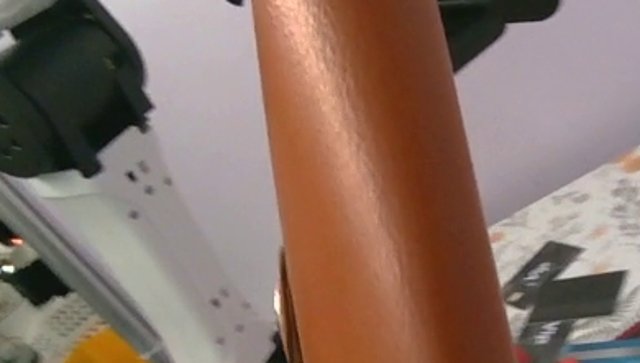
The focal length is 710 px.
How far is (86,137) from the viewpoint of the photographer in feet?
1.38

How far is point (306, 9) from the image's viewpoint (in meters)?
0.08

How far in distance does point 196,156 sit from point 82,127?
15.81 inches

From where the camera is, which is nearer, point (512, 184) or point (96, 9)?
point (96, 9)

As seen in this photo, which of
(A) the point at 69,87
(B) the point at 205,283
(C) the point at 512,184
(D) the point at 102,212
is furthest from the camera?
(C) the point at 512,184

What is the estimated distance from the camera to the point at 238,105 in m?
0.78

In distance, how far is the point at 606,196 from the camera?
26.77 inches

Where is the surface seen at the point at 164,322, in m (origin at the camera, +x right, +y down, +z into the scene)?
(-0.103, 0.096, 0.489)

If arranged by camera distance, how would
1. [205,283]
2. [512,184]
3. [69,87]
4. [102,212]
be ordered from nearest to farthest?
1. [69,87]
2. [102,212]
3. [205,283]
4. [512,184]

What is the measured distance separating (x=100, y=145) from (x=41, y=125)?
0.04 m

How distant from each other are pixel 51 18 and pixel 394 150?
1.245 ft

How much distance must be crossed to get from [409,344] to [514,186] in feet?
2.44

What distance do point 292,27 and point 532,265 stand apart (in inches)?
24.41

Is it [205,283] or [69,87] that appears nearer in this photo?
[69,87]

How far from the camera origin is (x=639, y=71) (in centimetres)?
72.2

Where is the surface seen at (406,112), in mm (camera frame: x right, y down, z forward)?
(10, -8, 79)

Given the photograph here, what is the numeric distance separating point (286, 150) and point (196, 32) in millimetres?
692

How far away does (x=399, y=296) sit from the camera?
7.6 centimetres

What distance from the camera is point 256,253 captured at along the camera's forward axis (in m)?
0.86

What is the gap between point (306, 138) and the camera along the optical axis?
0.270 feet

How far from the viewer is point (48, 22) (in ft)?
1.36

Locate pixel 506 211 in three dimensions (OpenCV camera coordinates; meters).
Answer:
(0.218, 0.034, 0.802)
